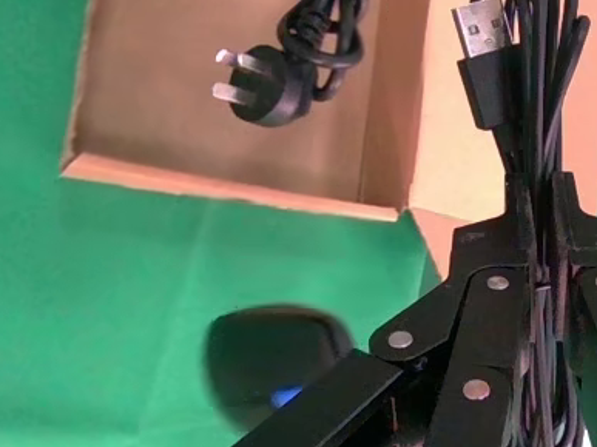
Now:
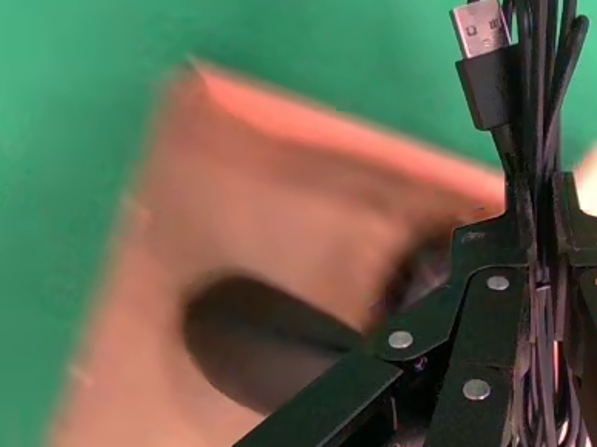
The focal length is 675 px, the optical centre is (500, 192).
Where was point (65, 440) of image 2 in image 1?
[106, 26]
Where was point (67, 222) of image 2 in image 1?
out of view
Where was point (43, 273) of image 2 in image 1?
out of view
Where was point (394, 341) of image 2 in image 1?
on the gripper
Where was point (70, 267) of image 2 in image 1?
out of view
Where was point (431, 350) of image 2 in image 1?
on the gripper
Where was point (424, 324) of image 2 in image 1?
on the gripper
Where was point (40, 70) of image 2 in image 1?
out of view
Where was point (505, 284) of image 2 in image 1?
on the gripper
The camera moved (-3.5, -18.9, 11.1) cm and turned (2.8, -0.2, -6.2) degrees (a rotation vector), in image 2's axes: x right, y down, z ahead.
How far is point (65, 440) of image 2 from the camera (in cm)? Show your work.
In image 1: (106, 26)
Lens distortion: too large to triangulate
Depth ≈ 25.5 cm
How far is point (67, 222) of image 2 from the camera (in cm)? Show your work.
In image 1: out of view, so can't triangulate
Depth ≈ 25.9 cm
